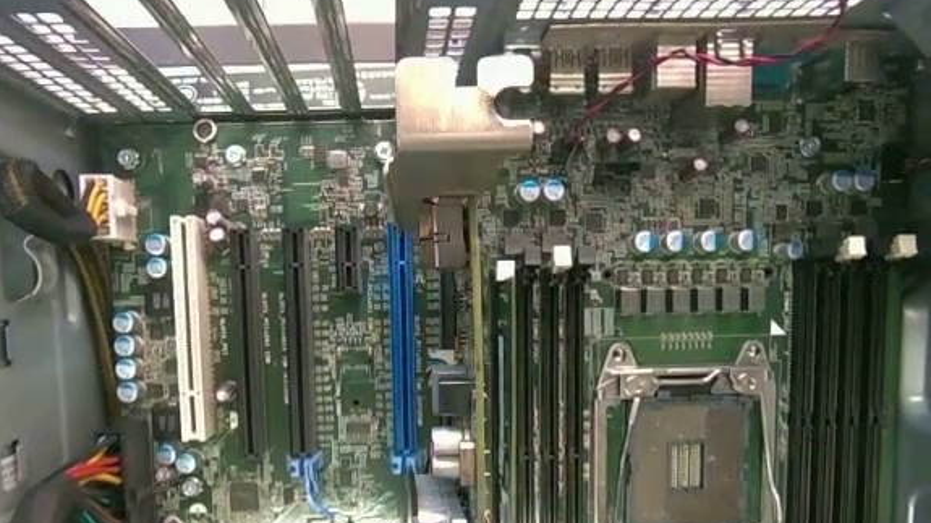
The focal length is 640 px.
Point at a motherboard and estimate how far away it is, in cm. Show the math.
Pixel: (688, 282)
Opposite edges: (154, 426), (893, 384)
Span in the image = √((893 − 154)² + (426 − 384)²) = 740 px
Physical span ≈ 30.3 cm
Depth = focal length × physical span ÷ span in the image = 640 × 30.3 ÷ 740 = 26.2 cm
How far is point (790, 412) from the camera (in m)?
0.26
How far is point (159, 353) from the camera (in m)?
0.25
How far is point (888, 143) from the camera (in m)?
0.25
